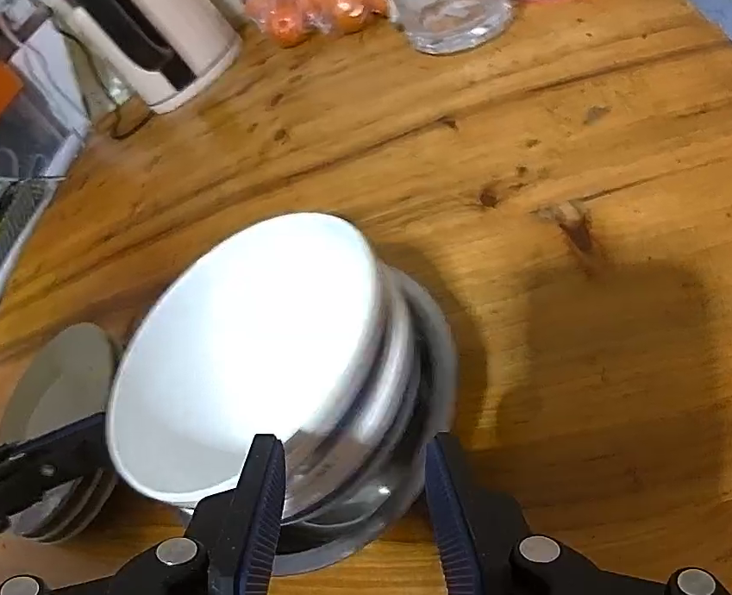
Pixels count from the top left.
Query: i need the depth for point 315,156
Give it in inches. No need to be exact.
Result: Approximately 14 inches
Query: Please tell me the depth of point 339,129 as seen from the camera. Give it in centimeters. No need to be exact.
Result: Approximately 36 centimeters
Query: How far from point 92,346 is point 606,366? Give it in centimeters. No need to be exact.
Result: Approximately 29 centimeters
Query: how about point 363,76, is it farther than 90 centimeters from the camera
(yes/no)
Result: No
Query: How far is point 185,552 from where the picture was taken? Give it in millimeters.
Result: Approximately 74 millimeters
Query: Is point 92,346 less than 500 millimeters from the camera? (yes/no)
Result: Yes
